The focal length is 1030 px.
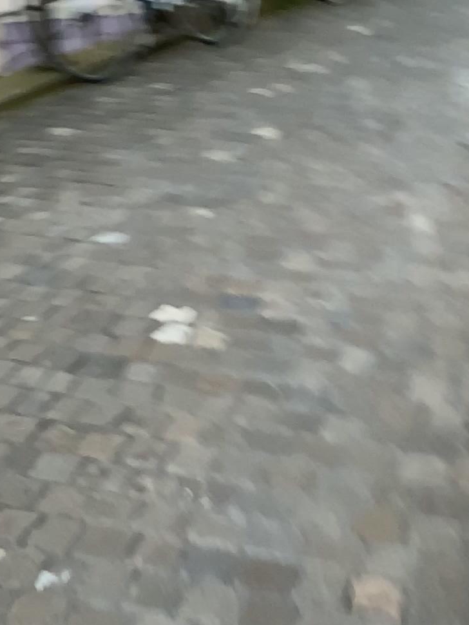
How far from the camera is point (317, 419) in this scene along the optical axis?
2.26 meters

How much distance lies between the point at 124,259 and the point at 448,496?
144 centimetres

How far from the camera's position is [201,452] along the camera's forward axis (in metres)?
2.16

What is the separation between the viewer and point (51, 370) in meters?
2.50

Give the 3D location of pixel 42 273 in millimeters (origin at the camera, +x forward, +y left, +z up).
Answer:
(3040, 567, 115)

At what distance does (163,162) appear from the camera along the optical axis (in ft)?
13.1

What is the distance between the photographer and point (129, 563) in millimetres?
1848

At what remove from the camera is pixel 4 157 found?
4.18 metres

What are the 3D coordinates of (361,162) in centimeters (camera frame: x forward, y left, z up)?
(382, -47, 56)

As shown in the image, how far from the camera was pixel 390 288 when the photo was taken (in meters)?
2.82

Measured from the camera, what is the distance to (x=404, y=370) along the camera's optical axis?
95.5 inches

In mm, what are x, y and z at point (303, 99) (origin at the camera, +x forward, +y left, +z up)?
(4672, -314, 968)

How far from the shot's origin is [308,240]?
317 cm
